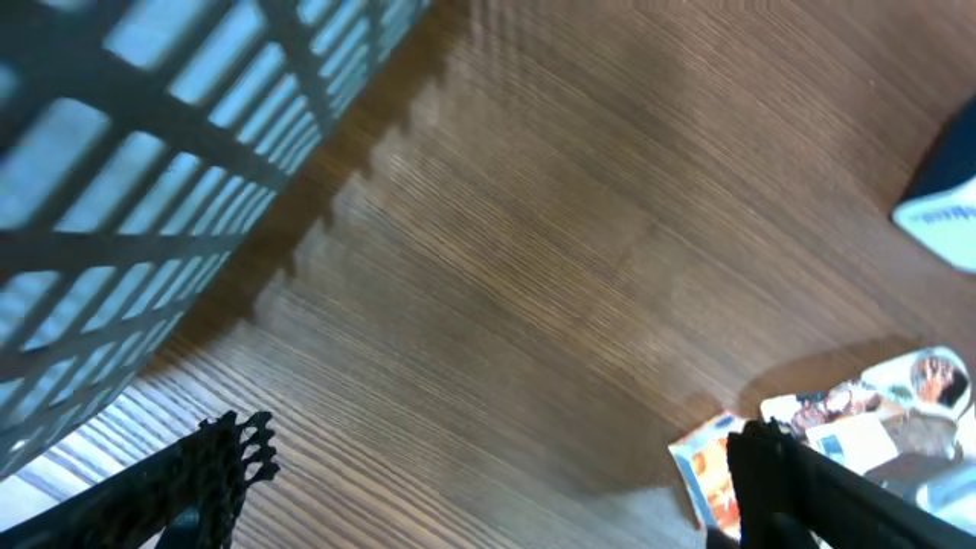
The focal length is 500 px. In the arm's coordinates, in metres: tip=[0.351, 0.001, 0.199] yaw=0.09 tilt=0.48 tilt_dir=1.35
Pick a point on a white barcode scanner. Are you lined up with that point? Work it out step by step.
White barcode scanner: pixel (934, 214)
Where the gripper would land: (431, 331)
Offset right in the picture ~ 0.330 m
Offset up in the picture ~ 0.079 m
Picture right, in the arm's axes = (cos(yaw), sin(yaw)) = (cos(0.09), sin(0.09)) = (0.996, 0.090)
Picture up, in the arm's axes = (-sin(yaw), cos(yaw)) = (-0.090, 0.996)
Move = offset right * picture right + offset up * picture up = 0.330 * (0.996, 0.090) + 0.079 * (-0.090, 0.996) = (0.322, 0.108) m
Goal = tip + move = (0.351, 0.001) + (0.322, 0.108) = (0.673, 0.109) m
Distance to move = sqrt(0.322**2 + 0.108**2) = 0.340 m
Lined up (within 0.02 m)? 0.340 >= 0.02, so no
